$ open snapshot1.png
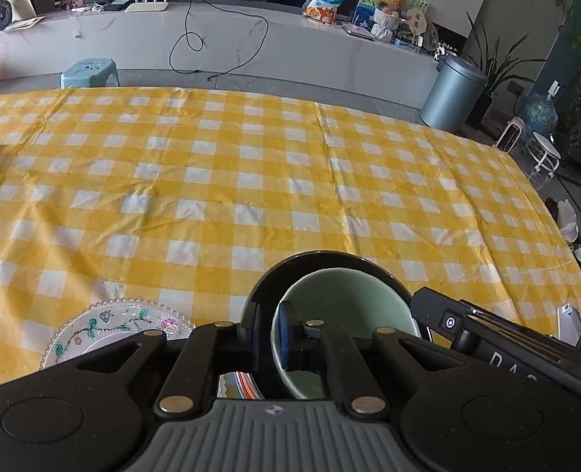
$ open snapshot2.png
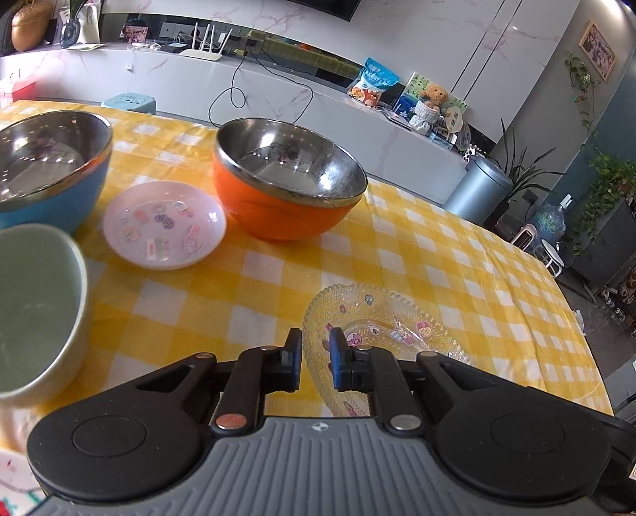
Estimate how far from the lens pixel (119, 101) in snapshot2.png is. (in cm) 81.0
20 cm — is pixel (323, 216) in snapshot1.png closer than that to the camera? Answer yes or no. No
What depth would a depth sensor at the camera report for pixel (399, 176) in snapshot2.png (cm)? 145.8
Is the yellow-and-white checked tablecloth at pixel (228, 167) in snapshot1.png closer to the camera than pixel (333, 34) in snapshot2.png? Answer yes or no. Yes
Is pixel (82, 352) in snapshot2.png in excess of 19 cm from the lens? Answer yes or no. No
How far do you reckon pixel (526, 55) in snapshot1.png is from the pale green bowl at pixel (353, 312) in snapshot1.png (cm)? 223.9
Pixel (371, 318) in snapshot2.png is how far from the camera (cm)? 19.3
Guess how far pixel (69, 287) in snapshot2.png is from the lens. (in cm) 10.7
